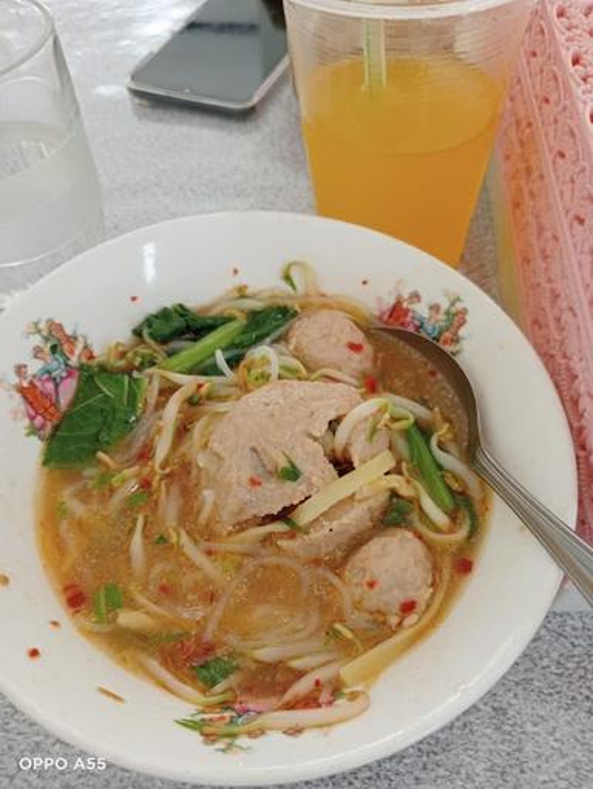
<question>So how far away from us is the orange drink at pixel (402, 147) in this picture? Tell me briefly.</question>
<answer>Maybe 0.486 m.</answer>
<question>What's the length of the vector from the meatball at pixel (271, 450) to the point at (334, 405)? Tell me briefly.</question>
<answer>Somewhere around 0.029 m.</answer>
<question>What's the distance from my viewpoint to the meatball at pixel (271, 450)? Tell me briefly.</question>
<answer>Approximately 0.433 m.</answer>
